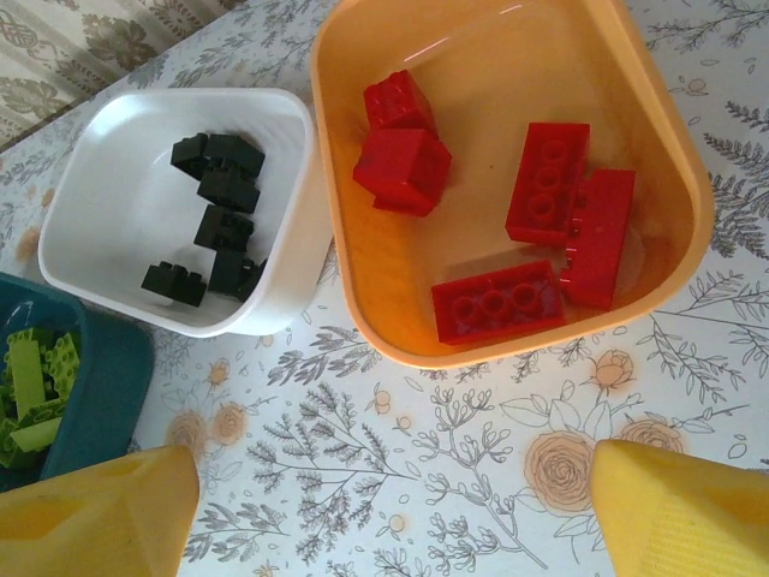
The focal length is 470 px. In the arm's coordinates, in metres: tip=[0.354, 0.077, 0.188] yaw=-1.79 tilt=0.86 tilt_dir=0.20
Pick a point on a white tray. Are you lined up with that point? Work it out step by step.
White tray: pixel (126, 210)
Going straight down, the gripper lands at: (535, 452)
Error right in the image ≈ -0.329 m
Error up in the image ≈ 0.206 m
Image right, in the arm's axes = (cos(yaw), sin(yaw)) = (cos(-1.79), sin(-1.79)) = (-0.217, -0.976)
Image up, in the arm's axes = (-sin(yaw), cos(yaw)) = (0.976, -0.217)
Move = error right * image right + error up * image up = -0.329 * (-0.217, -0.976) + 0.206 * (0.976, -0.217) = (0.272, 0.276) m
Goal = tip + move = (0.354, 0.077) + (0.272, 0.276) = (0.626, 0.353) m
Length of the move = sqrt(0.272^2 + 0.276^2) = 0.388 m
Lined up (within 0.02 m)? 0.388 >= 0.02, so no
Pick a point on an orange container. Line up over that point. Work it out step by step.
Orange container: pixel (498, 66)
Going straight down, the gripper lands at: (535, 452)
Error right in the image ≈ 0.005 m, after correcting for the viewing angle (in raw pixels, the point is left of the landing spot)
Error up in the image ≈ 0.236 m
Image right, in the arm's axes = (cos(yaw), sin(yaw)) = (cos(-1.79), sin(-1.79)) = (-0.217, -0.976)
Image up, in the arm's axes = (-sin(yaw), cos(yaw)) = (0.976, -0.217)
Move = error right * image right + error up * image up = 0.005 * (-0.217, -0.976) + 0.236 * (0.976, -0.217) = (0.229, -0.056) m
Goal = tip + move = (0.354, 0.077) + (0.229, -0.056) = (0.583, 0.021) m
Length of the move = sqrt(0.229^2 + (-0.056)^2) = 0.236 m
Lined up to begin with (within 0.02 m)? 0.236 >= 0.02, so no
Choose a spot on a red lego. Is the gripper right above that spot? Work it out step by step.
Red lego: pixel (554, 161)
Going straight down, the gripper lands at: (535, 452)
Error right in the image ≈ 0.031 m
Error up in the image ≈ 0.145 m
Image right, in the arm's axes = (cos(yaw), sin(yaw)) = (cos(-1.79), sin(-1.79)) = (-0.217, -0.976)
Image up, in the arm's axes = (-sin(yaw), cos(yaw)) = (0.976, -0.217)
Move = error right * image right + error up * image up = 0.031 * (-0.217, -0.976) + 0.145 * (0.976, -0.217) = (0.135, -0.062) m
Goal = tip + move = (0.354, 0.077) + (0.135, -0.062) = (0.489, 0.015) m
Length of the move = sqrt(0.135^2 + (-0.062)^2) = 0.149 m
Lined up (within 0.02 m)? 0.149 >= 0.02, so no
